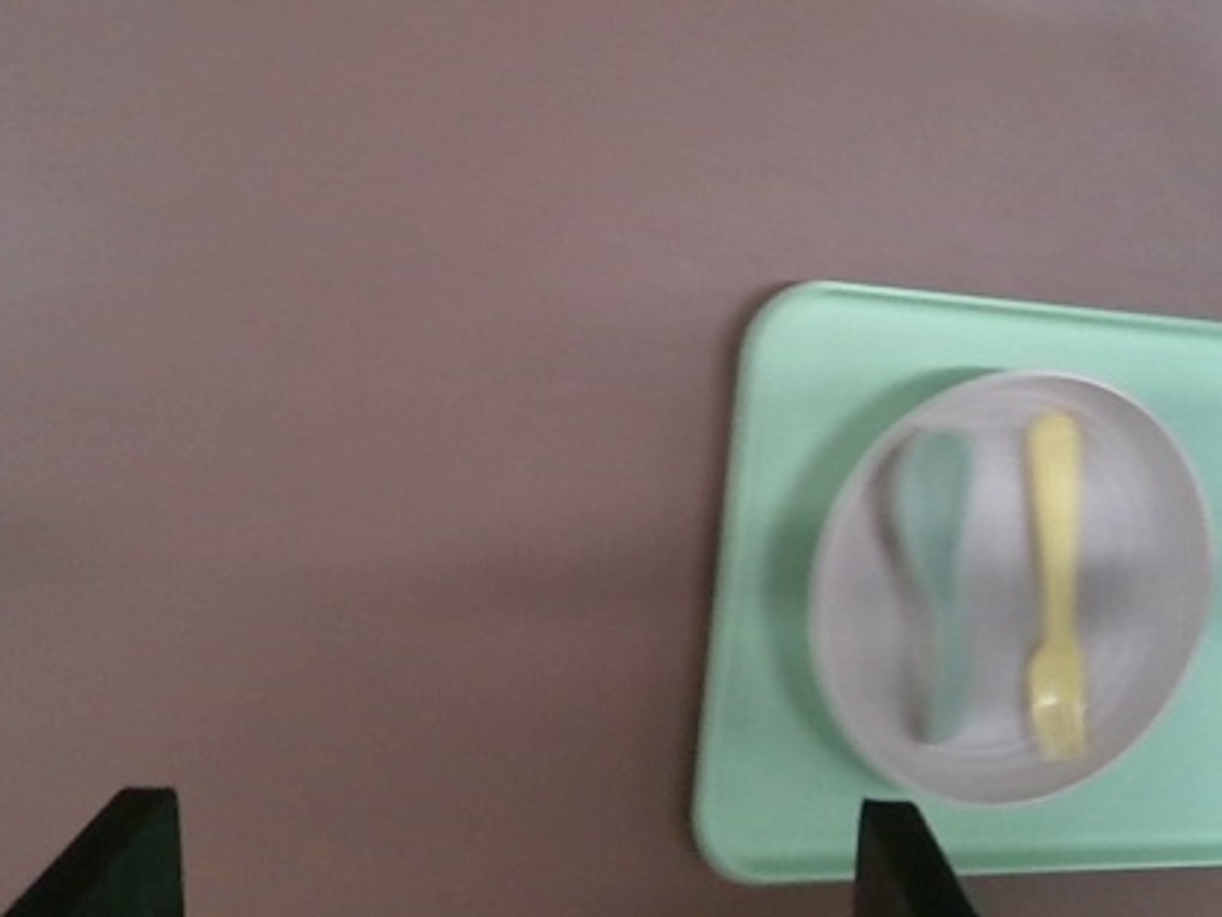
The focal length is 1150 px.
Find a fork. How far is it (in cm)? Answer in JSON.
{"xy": [1051, 445], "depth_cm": 51.1}
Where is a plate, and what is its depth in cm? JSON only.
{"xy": [1146, 566], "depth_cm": 53.2}
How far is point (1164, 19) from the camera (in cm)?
51.3
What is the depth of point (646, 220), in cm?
46.9
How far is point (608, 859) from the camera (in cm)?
49.8
